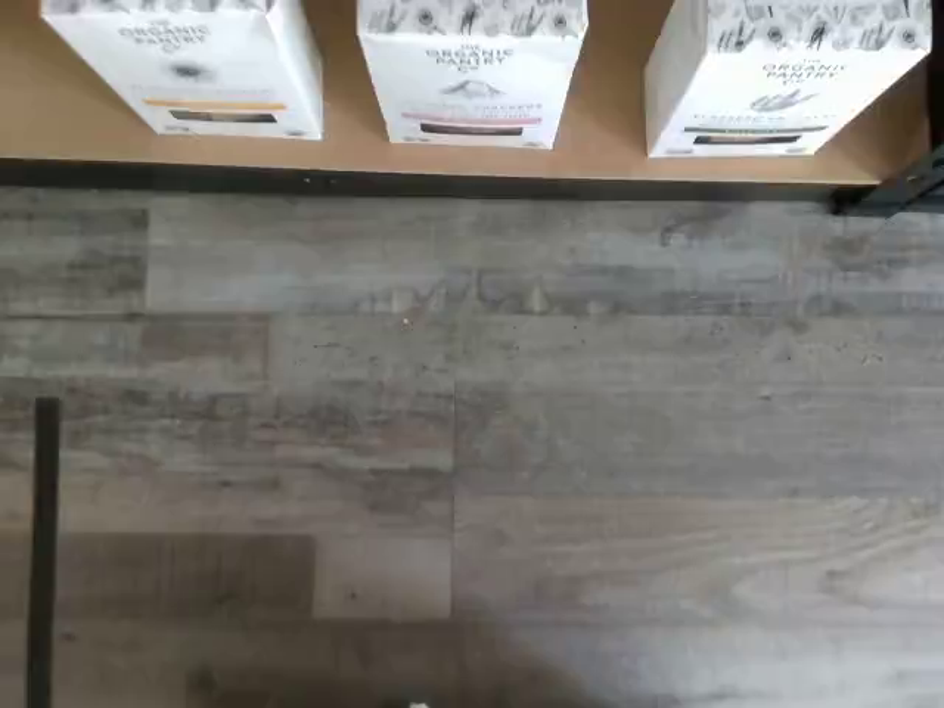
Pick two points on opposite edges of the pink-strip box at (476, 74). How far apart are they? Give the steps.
Real size ≈ 11.9 cm
Edges: (369, 74), (571, 74)
Apparent size = 571 - 369 = 202 px
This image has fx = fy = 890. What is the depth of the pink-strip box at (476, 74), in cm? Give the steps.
Depth = focal length × real size / apparent size = 890 × 11.9 / 202 = 52.4 cm
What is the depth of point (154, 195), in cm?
71.6
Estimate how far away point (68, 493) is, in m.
0.695
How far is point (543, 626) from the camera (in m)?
0.686
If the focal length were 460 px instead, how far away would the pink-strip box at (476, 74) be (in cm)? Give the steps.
Depth = focal length × real size / apparent size = 460 × 11.9 / 202 = 27.1 cm
